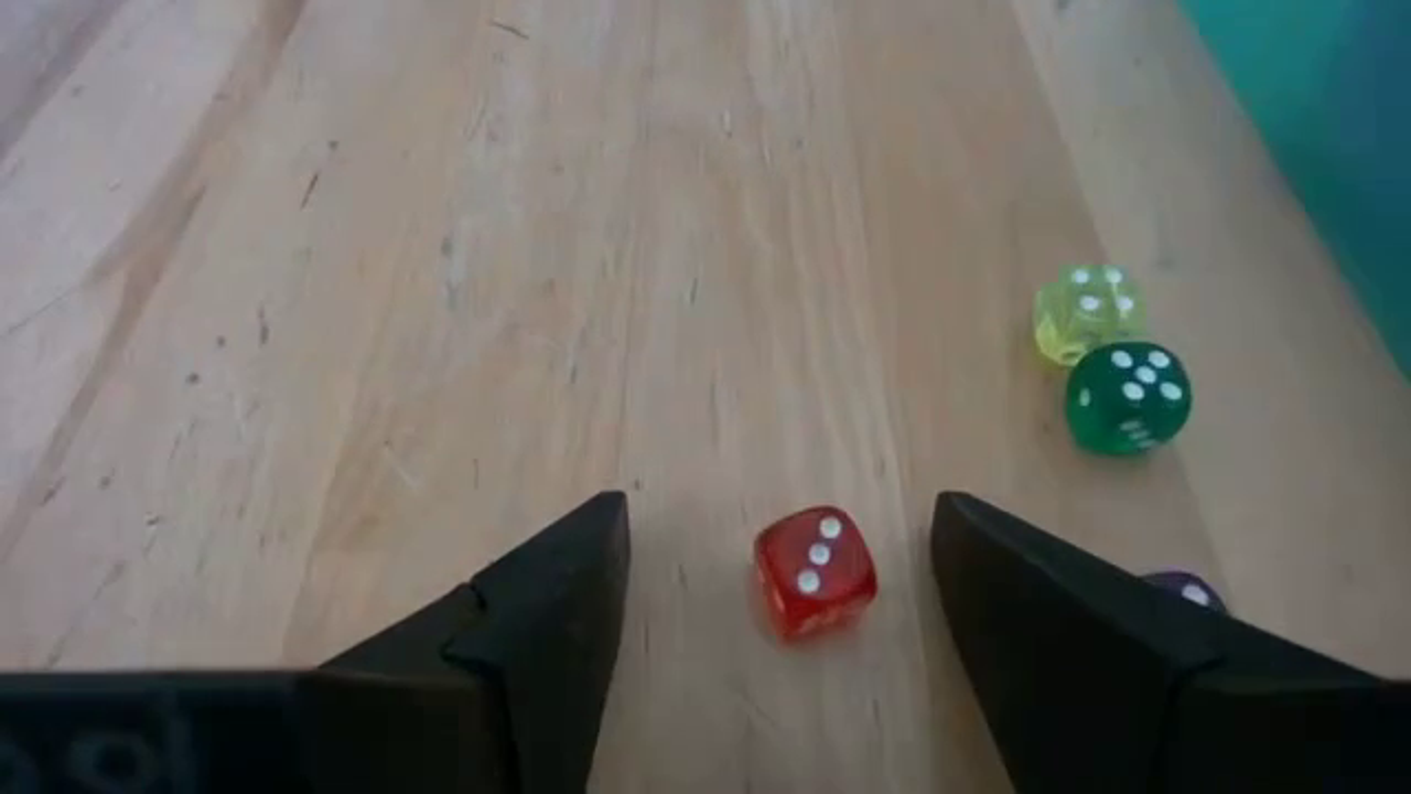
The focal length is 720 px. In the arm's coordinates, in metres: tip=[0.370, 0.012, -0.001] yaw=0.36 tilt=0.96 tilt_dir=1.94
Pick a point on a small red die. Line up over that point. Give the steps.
Small red die: pixel (814, 576)
Where the gripper would land: (777, 524)
Error right in the image: about 0.005 m
Error up in the image: about -0.010 m
Image right, in the arm's axes = (cos(yaw), sin(yaw)) = (cos(0.36), sin(0.36)) = (0.936, 0.352)
Image up, in the arm's axes = (-sin(yaw), cos(yaw)) = (-0.352, 0.936)
Move = error right * image right + error up * image up = 0.005 * (0.936, 0.352) + (-0.010) * (-0.352, 0.936) = (0.008, -0.008) m
New position = tip + move = (0.370, 0.012) + (0.008, -0.008) = (0.378, 0.004) m
Distance to move = sqrt(0.008^2 + (-0.008)^2) = 0.011 m
Lined up already (within 0.02 m)? 0.011 < 0.02, so yes
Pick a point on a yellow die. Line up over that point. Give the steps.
Yellow die: pixel (1083, 314)
Where the gripper would land: (777, 524)
Error right in the image: about 0.054 m
Error up in the image: about 0.035 m
Image right, in the arm's axes = (cos(yaw), sin(yaw)) = (cos(0.36), sin(0.36)) = (0.936, 0.352)
Image up, in the arm's axes = (-sin(yaw), cos(yaw)) = (-0.352, 0.936)
Move = error right * image right + error up * image up = 0.054 * (0.936, 0.352) + 0.035 * (-0.352, 0.936) = (0.038, 0.052) m
New position = tip + move = (0.370, 0.012) + (0.038, 0.052) = (0.408, 0.064) m
Distance to move = sqrt(0.038^2 + 0.052^2) = 0.064 m
Lined up already (within 0.02 m)? 0.064 >= 0.02, so no
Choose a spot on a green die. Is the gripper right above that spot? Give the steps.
Green die: pixel (1127, 402)
Where the gripper would land: (777, 524)
Error right in the image: about 0.057 m
Error up in the image: about 0.018 m
Image right, in the arm's axes = (cos(yaw), sin(yaw)) = (cos(0.36), sin(0.36)) = (0.936, 0.352)
Image up, in the arm's axes = (-sin(yaw), cos(yaw)) = (-0.352, 0.936)
Move = error right * image right + error up * image up = 0.057 * (0.936, 0.352) + 0.018 * (-0.352, 0.936) = (0.047, 0.037) m
New position = tip + move = (0.370, 0.012) + (0.047, 0.037) = (0.417, 0.049) m
Distance to move = sqrt(0.047^2 + 0.037^2) = 0.060 m
Lined up (within 0.02 m)? 0.060 >= 0.02, so no
